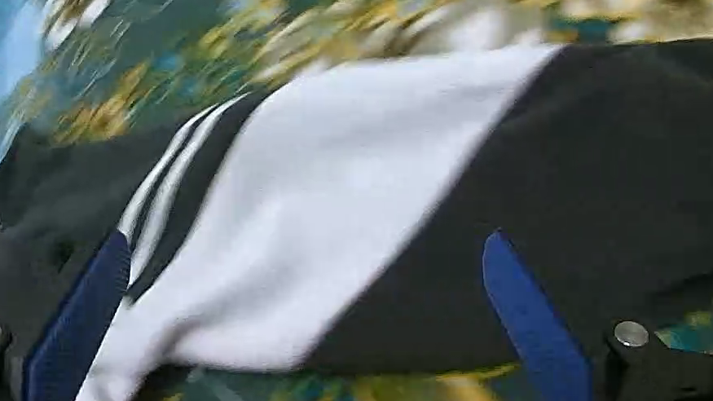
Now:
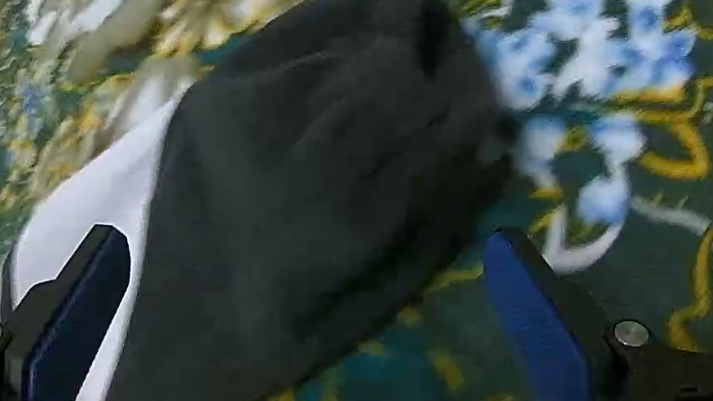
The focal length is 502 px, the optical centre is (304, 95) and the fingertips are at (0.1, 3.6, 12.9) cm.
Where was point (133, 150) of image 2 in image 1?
[479, 73]
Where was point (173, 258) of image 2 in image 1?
[518, 194]
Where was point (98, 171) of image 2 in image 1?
[415, 73]
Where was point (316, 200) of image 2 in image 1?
out of view
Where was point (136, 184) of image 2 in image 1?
[474, 108]
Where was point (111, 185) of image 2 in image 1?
[438, 94]
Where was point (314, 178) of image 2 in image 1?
out of view
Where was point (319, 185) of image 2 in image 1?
out of view
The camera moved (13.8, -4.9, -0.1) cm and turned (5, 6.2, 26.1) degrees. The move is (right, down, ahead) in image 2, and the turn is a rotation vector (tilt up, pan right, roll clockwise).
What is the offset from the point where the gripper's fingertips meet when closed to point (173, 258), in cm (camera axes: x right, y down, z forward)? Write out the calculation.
Same point in image 1: (518, 194)
Lens distortion: too large to triangulate
Depth by eye ≈ 20.2 cm
Right of the camera ≈ -5.6 cm
Down from the camera ≈ 7.0 cm
From the fingertips = (right, down, depth) − fingertips = (-5.6, 7.0, 20.2) − (0.1, 3.6, 12.9) = (-5.7, 3.4, 7.3) cm
Between the fingers? no
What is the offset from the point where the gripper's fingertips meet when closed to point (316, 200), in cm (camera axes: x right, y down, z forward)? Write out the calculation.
Same point in image 1: out of view, so can't triangulate
Depth by eye ≈ 16.2 cm
Right of the camera = (x − centre x) × depth ÷ focal length = (316 − 304) × 16.2 ÷ 502 = 0.4 cm
Down from the camera = (y − centre y) × depth ÷ focal length = (200 − 95) × 16.2 ÷ 502 = 3.4 cm
From the fingertips = (right, down, depth) − fingertips = (0.4, 3.4, 16.2) − (0.1, 3.6, 12.9) = (0.3, -0.2, 3.3) cm
Between the fingers? no
